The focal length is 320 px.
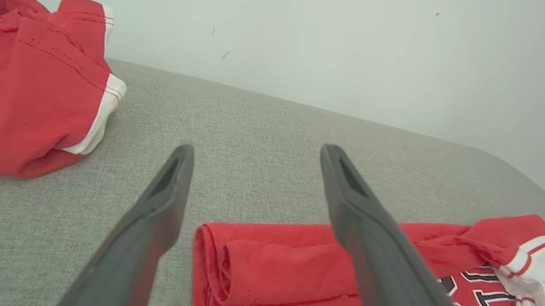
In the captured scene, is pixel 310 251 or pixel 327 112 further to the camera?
pixel 327 112

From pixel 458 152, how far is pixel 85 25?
0.587 m

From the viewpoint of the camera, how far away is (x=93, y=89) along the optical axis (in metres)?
0.219

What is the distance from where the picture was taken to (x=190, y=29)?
516mm

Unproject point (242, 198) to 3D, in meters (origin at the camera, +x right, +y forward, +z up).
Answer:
(-0.024, 0.259, -0.037)

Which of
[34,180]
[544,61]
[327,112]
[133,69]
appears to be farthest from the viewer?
[544,61]

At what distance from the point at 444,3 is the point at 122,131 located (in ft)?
2.045

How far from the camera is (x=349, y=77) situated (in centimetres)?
63.9

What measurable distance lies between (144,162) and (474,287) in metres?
0.295

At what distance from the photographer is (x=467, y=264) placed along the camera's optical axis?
11.37 inches

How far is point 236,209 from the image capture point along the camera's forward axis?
0.818 feet

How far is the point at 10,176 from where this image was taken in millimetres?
196

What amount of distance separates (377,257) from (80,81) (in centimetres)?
22.3

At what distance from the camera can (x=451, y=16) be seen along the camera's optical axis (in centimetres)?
61.8

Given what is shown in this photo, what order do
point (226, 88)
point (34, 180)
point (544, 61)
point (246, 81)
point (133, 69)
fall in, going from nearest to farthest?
point (34, 180) → point (133, 69) → point (226, 88) → point (246, 81) → point (544, 61)

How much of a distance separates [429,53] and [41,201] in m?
0.697

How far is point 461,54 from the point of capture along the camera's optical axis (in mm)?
672

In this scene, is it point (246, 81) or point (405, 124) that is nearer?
point (246, 81)

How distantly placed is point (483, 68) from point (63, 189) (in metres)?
0.813

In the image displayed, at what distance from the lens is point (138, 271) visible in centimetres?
6.6

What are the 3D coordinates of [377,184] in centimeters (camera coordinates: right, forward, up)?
(11.6, 35.6, -3.4)

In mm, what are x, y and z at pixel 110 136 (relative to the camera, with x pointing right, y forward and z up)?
(-135, 258, 14)

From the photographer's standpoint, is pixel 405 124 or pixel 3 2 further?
pixel 405 124
